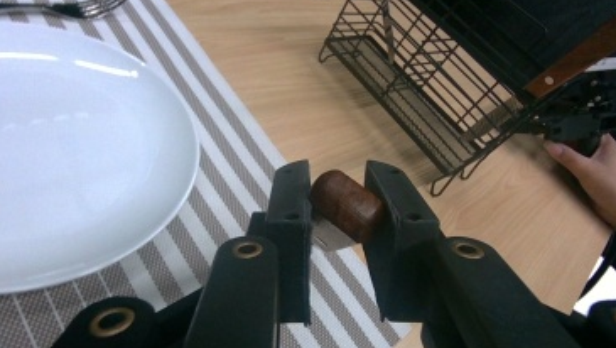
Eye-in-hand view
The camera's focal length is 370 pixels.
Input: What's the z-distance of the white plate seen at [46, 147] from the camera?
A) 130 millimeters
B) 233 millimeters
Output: B)
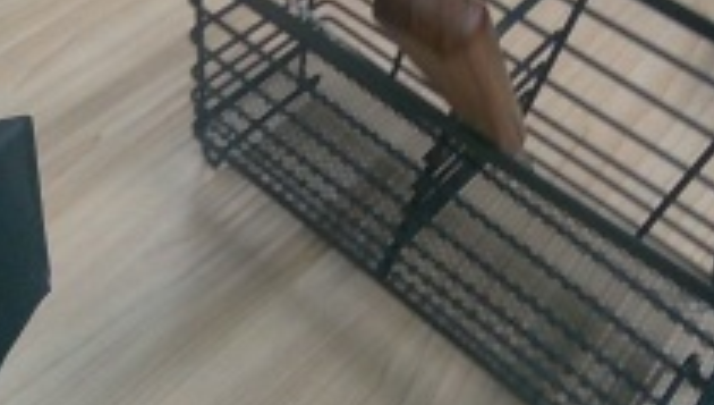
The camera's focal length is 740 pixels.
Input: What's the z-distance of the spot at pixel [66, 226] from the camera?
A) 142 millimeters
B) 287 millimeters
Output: B)
